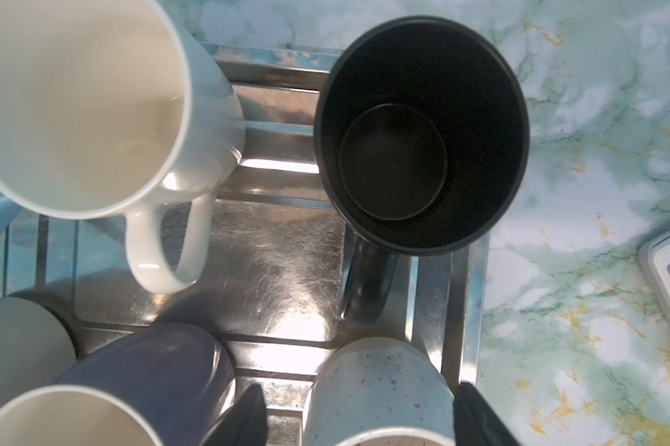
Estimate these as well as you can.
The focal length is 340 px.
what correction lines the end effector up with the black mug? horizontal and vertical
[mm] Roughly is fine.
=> Centering the claw on the black mug means moving it 44 millimeters right and 36 millimeters up.
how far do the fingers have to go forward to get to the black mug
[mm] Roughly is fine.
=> Ignoring sideways offset, the black mug is ahead of the fingertips along the approach axis by 156 millimeters.
